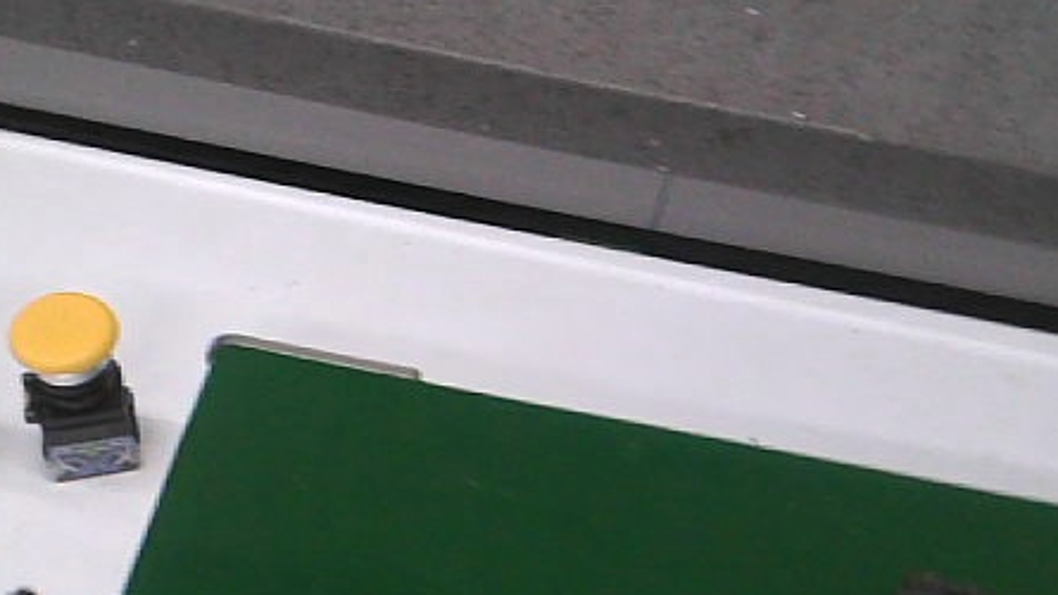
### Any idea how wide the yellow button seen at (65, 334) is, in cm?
4cm

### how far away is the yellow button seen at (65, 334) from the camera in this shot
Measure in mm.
423mm

